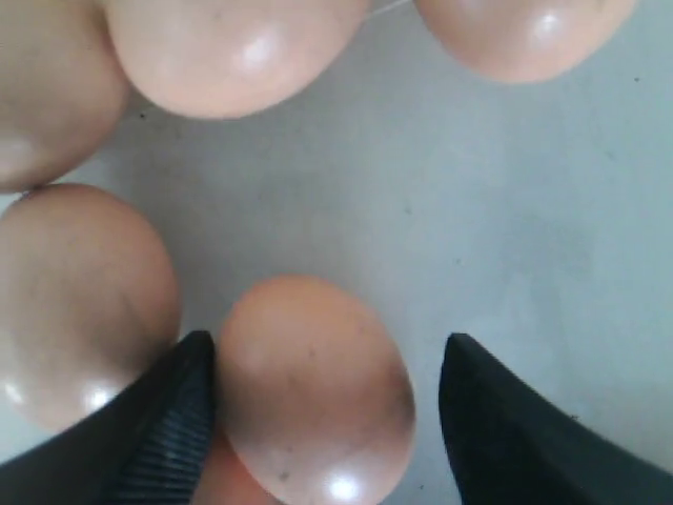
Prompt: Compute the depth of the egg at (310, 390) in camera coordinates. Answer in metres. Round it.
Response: 0.10

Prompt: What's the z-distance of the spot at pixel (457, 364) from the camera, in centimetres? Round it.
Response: 11

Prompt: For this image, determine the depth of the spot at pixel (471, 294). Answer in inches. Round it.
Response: 5

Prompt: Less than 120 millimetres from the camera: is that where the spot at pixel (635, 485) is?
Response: yep

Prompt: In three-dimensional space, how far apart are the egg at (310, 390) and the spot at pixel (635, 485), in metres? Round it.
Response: 0.05

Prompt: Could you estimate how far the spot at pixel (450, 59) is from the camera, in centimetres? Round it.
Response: 12

